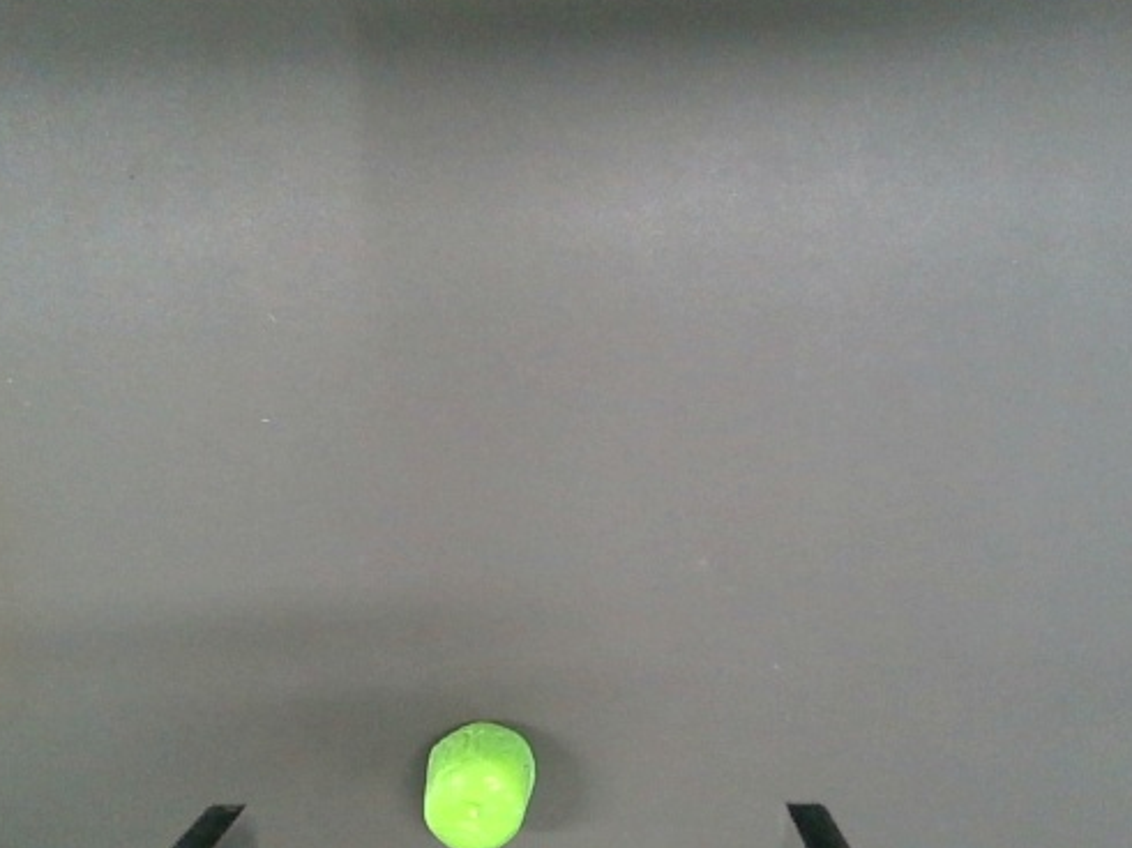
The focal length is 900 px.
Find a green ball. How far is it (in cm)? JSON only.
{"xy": [478, 773], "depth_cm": 55.0}
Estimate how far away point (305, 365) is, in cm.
55.8
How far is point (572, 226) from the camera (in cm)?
53.9
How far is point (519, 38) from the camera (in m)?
0.519
